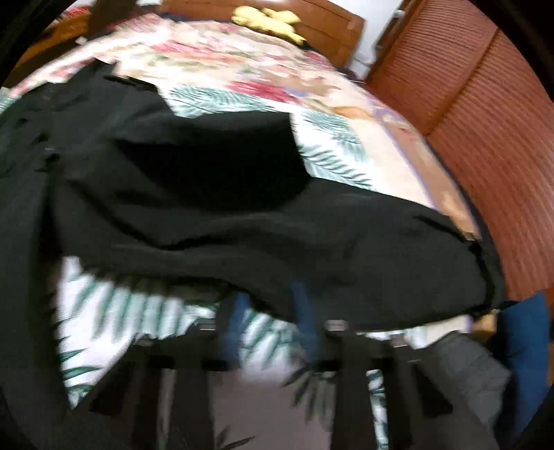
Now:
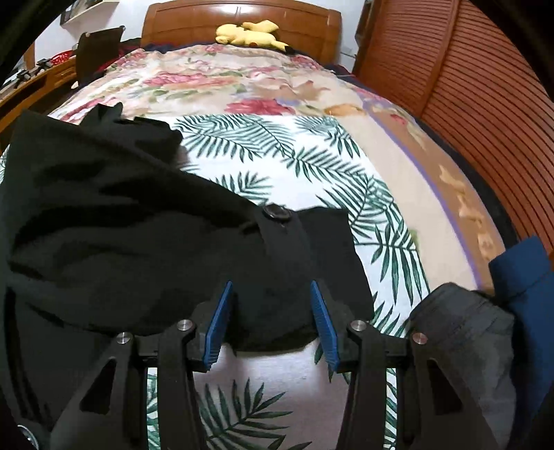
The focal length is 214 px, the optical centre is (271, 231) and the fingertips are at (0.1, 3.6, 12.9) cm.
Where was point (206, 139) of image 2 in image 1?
[198, 111]
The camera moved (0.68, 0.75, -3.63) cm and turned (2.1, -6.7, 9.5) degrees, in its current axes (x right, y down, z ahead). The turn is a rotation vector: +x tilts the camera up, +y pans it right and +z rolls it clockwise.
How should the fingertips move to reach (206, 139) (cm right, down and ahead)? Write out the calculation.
In image 1: (198, 111)
Lens distortion: too large to triangulate
Depth ≈ 26.0 cm
Right of the camera ≈ -8.7 cm
Down from the camera ≈ -12.5 cm
From the fingertips = (right, down, depth) − fingertips = (-8.7, -12.5, 26.0) − (0.1, 3.6, 12.9) = (-8.8, -16.1, 13.1) cm
Between the fingers? no
